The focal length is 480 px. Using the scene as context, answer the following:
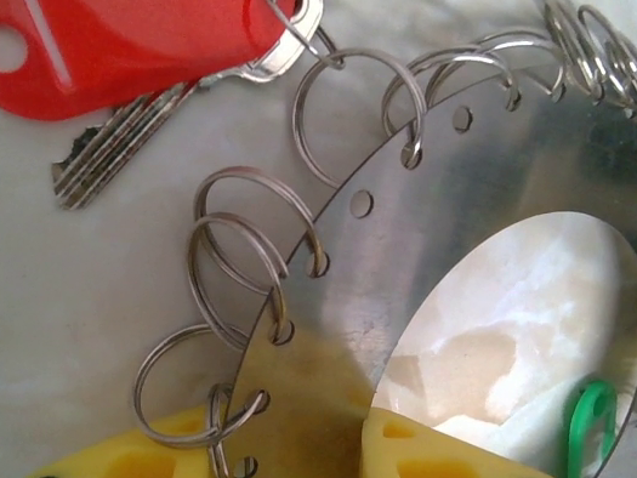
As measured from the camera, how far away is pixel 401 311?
0.08 metres

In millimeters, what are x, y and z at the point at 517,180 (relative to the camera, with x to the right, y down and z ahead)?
(35, -10, 88)

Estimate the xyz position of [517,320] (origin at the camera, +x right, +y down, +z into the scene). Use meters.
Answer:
(0.049, 0.020, 0.121)

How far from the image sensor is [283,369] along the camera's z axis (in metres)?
0.07

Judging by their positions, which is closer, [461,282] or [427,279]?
[427,279]

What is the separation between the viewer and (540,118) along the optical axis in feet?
0.29

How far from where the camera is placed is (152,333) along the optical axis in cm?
8.1

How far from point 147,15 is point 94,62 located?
1.0 centimetres

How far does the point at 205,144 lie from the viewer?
3.06 inches

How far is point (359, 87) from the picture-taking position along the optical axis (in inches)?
3.46

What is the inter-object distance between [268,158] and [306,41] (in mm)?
20

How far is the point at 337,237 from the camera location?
0.08m

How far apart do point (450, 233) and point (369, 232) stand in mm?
16

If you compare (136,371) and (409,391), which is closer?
(136,371)

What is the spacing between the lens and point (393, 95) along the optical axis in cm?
9.1

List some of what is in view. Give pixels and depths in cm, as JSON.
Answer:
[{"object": "red-tagged key", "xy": [113, 28], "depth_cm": 6.6}, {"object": "green tag", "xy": [590, 424], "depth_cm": 14.1}]

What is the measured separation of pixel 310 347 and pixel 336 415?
14mm
